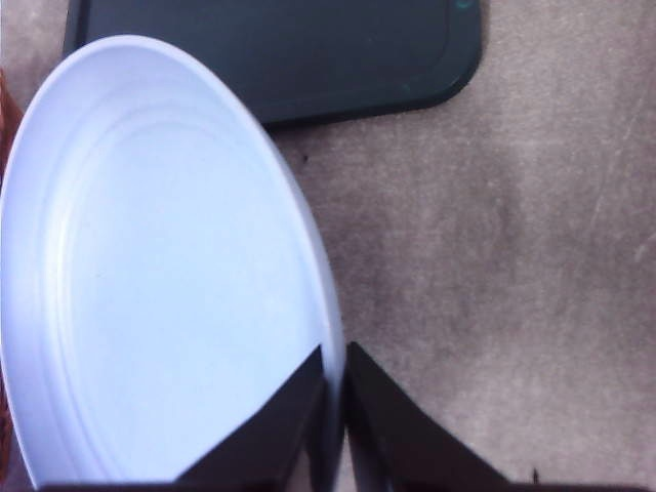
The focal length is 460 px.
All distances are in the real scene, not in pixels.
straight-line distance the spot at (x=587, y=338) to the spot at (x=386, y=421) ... 118mm
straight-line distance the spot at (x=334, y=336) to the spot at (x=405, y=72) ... 147mm
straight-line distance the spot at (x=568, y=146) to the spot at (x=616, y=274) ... 51mm
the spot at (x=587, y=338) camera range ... 167mm
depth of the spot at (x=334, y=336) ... 100mm
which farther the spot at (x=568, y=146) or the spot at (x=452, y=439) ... The spot at (x=568, y=146)
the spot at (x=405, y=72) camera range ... 207mm
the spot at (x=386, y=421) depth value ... 82mm
